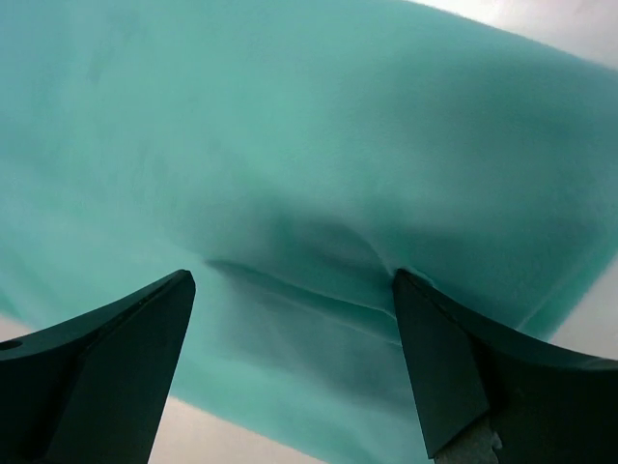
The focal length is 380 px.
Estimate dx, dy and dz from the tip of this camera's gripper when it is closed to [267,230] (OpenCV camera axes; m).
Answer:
(-0.011, -0.020, 0.010)

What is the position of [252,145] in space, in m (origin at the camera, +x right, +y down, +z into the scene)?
(-0.022, -0.036, 0.147)

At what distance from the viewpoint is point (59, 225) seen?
0.654 ft

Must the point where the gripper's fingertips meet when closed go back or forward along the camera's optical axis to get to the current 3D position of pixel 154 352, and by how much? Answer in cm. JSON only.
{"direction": "back", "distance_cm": 3.7}

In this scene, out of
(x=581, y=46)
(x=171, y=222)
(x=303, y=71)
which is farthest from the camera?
(x=171, y=222)

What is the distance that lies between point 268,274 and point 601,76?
0.438 ft

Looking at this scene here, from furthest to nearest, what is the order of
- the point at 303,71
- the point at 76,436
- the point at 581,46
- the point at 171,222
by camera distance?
the point at 171,222
the point at 303,71
the point at 581,46
the point at 76,436

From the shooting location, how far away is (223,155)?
0.15m

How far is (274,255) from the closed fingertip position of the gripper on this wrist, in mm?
19

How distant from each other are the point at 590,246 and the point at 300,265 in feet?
0.34

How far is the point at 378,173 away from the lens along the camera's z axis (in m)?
0.14

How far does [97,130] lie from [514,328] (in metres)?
0.19

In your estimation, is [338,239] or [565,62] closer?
[565,62]

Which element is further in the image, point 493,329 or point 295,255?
point 295,255

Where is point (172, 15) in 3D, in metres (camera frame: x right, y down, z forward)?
(-0.050, -0.081, 0.137)

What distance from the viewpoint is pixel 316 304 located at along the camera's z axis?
16.7 cm

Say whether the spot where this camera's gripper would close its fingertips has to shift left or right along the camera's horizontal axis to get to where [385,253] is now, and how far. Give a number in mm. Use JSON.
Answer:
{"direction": "right", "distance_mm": 36}

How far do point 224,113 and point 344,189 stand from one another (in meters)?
0.06

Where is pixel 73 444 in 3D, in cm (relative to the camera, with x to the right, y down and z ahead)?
(-4.8, 4.2, 7.6)

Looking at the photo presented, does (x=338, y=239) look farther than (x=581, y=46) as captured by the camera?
Yes

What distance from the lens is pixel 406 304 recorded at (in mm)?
135

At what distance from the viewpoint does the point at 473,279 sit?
140mm

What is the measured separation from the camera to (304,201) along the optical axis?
149 millimetres

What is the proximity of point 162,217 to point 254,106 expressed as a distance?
0.07 metres

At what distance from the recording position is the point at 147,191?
0.563 feet

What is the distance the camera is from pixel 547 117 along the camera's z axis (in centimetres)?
11.3

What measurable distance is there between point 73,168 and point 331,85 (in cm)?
13.3
